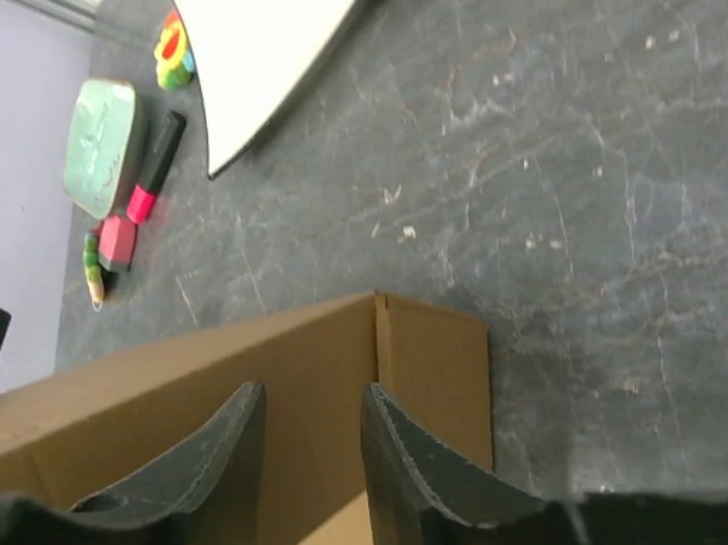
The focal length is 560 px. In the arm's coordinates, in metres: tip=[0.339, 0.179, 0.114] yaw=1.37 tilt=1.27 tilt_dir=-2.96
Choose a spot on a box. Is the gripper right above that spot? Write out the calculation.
Box: pixel (54, 439)
Where the gripper would land: (515, 407)
Gap right in the picture ≈ -0.005 m
Gap up in the picture ≈ -0.011 m
Picture right, in the arm's axes = (cos(yaw), sin(yaw)) = (cos(1.37), sin(1.37)) = (0.199, 0.980)
Picture up, in the arm's axes = (-sin(yaw), cos(yaw)) = (-0.980, 0.199)
Move = gap right × picture right + gap up × picture up = -0.005 × (0.199, 0.980) + (-0.011) × (-0.980, 0.199) = (0.010, -0.007) m
Goal = tip + move = (0.339, 0.179) + (0.010, -0.007) = (0.349, 0.172) m
Distance to move = √(0.010² + (-0.007)²) = 0.012 m
Lined up (within 0.02 m)? 0.012 < 0.02, so yes
